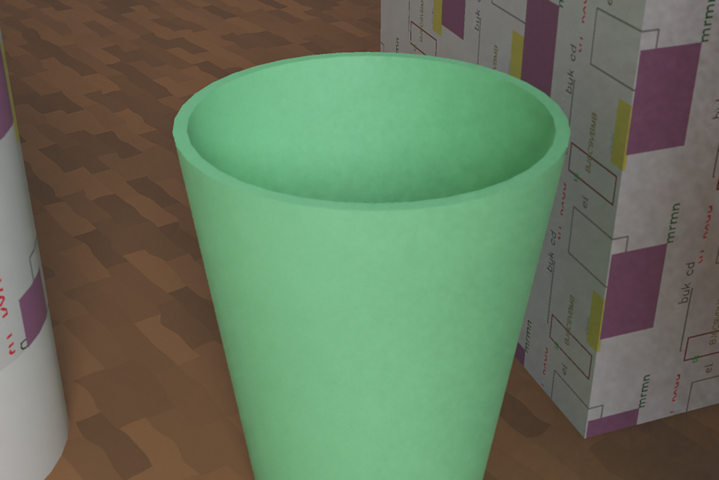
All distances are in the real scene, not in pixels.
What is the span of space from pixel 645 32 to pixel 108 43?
1.321ft

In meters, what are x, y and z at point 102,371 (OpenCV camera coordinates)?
(-0.077, 0.040, 0.313)

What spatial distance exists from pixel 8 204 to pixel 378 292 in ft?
0.311

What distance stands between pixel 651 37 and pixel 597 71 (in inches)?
0.79

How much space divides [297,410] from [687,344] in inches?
4.63

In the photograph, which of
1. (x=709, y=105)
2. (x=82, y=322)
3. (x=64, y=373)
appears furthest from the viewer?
(x=82, y=322)

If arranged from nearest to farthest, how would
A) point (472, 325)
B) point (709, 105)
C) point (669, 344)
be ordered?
point (472, 325), point (709, 105), point (669, 344)

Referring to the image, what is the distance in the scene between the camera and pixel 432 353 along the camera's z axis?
0.213 metres

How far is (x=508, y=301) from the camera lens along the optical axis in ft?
0.719

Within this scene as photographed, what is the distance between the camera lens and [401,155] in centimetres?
27.0

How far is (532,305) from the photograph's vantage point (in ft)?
0.992

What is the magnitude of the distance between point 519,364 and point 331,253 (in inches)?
5.39

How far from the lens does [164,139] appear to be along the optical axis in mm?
460

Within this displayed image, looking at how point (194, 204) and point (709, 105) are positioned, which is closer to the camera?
point (194, 204)

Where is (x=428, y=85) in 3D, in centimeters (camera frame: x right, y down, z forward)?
(1.7, -3.9, 26.1)

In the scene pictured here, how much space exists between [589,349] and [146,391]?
0.128m

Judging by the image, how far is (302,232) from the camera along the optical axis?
195mm

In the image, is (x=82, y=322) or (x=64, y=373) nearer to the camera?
(x=64, y=373)

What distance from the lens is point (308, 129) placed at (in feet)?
0.868

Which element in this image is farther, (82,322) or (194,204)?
(82,322)

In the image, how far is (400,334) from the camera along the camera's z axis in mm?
208

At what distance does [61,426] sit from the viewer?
0.281 m

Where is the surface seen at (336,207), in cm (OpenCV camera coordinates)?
(-0.4, -0.6, 19.1)
